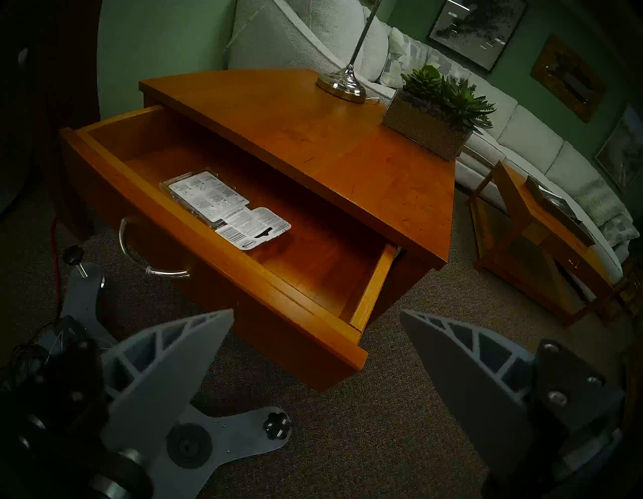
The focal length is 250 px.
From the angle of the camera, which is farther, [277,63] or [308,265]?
[277,63]

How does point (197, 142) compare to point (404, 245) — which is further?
point (197, 142)

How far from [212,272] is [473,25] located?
10.867 feet

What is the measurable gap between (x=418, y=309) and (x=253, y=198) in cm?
93.0

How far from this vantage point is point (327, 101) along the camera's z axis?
0.558 meters

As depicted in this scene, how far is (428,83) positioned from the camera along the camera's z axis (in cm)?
50.3

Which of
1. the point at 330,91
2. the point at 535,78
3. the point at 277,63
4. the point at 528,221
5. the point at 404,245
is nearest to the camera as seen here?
the point at 404,245

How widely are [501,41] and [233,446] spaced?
354.8 centimetres

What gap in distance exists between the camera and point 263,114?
1.281 ft

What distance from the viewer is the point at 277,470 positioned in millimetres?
536

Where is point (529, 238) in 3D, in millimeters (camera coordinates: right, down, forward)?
(1150, -49, 1174)

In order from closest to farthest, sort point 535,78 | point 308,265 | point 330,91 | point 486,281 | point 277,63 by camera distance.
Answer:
point 308,265 → point 330,91 → point 277,63 → point 486,281 → point 535,78

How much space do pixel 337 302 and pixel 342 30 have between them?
112.7 cm

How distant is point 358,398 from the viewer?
72.6cm

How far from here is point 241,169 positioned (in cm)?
43.8

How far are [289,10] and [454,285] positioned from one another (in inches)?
56.55

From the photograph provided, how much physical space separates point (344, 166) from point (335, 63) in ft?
2.263

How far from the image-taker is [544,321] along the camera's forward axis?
1.296 meters

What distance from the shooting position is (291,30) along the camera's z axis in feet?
2.483

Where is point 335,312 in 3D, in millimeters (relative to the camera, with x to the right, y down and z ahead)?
(23, 83, 307)

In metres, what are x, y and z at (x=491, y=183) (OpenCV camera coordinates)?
(1.494, -0.548, 1.935)

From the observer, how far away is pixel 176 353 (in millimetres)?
68

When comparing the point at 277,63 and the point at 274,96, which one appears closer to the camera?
the point at 274,96
